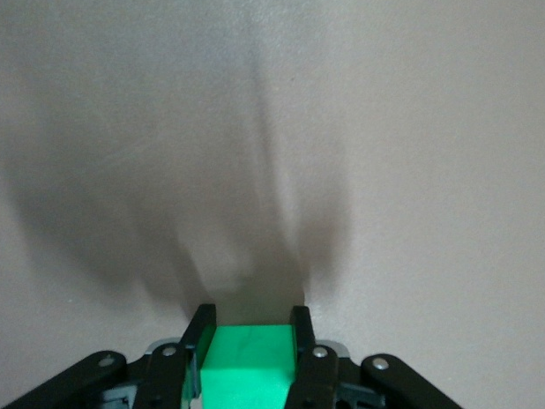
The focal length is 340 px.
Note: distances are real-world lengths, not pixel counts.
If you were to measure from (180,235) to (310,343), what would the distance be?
7.4 cm

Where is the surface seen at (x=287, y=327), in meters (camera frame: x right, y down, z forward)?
(0.007, 0.059, 0.162)

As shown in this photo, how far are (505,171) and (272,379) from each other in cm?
13.8

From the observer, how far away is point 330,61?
139 millimetres

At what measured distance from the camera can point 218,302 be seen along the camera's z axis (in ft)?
0.538

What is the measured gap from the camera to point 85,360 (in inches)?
4.30

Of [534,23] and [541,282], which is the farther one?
[541,282]

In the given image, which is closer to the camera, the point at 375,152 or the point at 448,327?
the point at 375,152

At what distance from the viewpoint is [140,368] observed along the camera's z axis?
11.4cm

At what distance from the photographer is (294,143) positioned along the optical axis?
14.7 cm

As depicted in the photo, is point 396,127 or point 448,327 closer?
point 396,127

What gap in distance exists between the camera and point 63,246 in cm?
15.2

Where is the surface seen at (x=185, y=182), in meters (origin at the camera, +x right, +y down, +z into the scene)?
(-0.037, -0.010, 0.148)

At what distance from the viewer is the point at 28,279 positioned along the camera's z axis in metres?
0.155

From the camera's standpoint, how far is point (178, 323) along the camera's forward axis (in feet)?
0.544

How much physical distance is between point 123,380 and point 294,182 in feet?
0.321

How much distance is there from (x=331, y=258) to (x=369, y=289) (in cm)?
2.6

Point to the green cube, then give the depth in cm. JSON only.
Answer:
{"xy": [246, 365], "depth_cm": 13.4}
